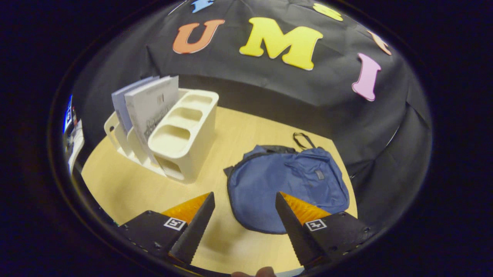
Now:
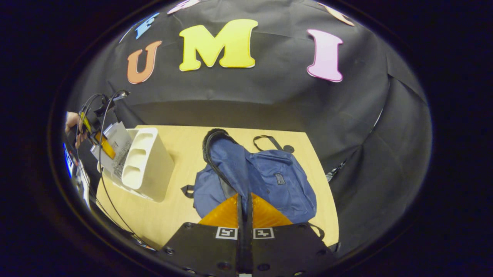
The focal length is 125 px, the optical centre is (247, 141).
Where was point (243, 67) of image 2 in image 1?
[302, 68]
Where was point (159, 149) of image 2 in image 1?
[210, 118]
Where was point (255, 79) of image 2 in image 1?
[309, 81]
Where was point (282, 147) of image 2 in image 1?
[316, 147]
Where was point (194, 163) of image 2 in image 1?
[236, 146]
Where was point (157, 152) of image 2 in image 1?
[208, 121]
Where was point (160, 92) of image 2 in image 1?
[209, 67]
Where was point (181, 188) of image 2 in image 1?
[224, 169]
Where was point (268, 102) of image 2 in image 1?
[314, 104]
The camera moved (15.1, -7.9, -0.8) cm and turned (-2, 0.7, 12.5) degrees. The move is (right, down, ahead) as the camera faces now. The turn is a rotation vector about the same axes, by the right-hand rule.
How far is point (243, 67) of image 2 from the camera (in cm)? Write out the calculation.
Same point in image 1: (302, 68)
Lens distortion: too large to triangulate
Depth ≈ 37.8 cm
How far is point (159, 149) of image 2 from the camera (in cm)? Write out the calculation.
Same point in image 1: (210, 118)
Lens distortion: too large to triangulate
Depth ≈ 29.4 cm
